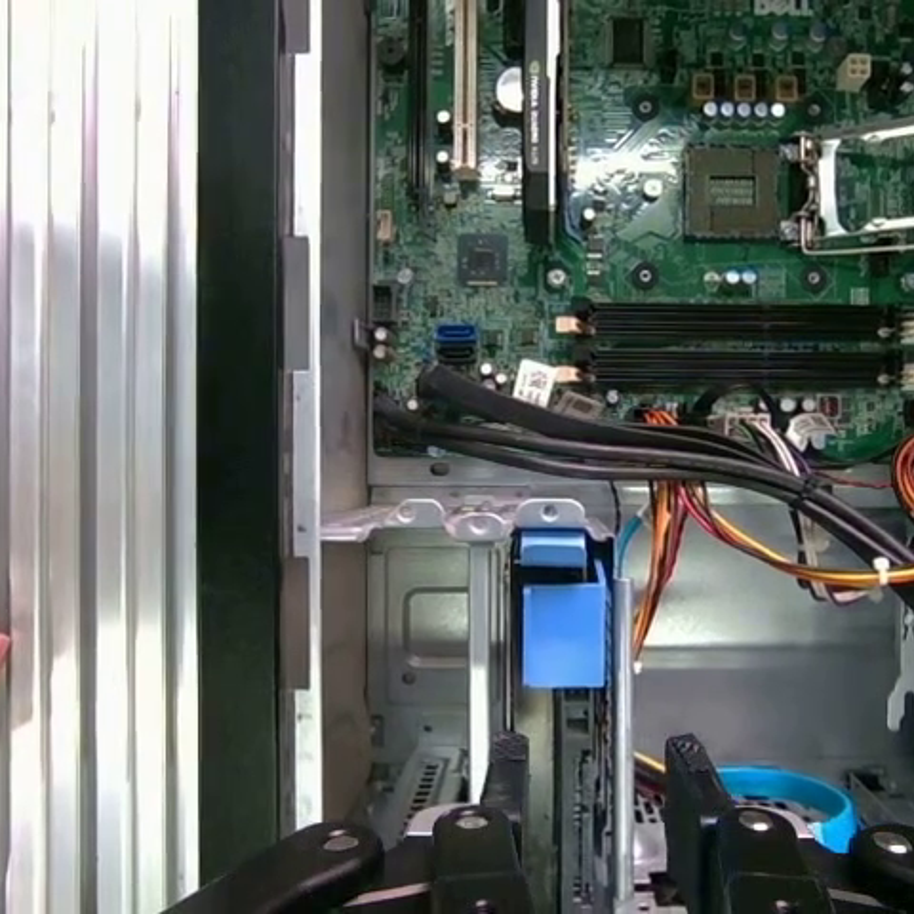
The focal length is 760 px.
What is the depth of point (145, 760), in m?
0.346
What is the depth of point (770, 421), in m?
0.313
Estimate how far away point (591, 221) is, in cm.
32.7
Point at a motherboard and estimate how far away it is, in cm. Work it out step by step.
Position in the image: (591, 179)
Edge pixels: (376, 221), (882, 230)
Size in the image = sqrt((882 - 376)^2 + (230 - 221)^2) = 506 px
Real size ≈ 21.6 cm
Depth = focal length * real size / size in the image = 760 * 21.6 / 506 = 32.4 cm
